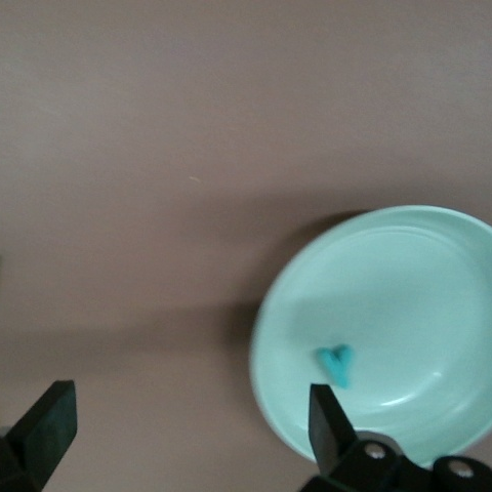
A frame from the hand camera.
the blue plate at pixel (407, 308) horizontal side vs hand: Right
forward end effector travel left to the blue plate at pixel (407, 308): 0.118 metres
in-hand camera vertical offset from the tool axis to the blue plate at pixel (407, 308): Up by 0.003 metres
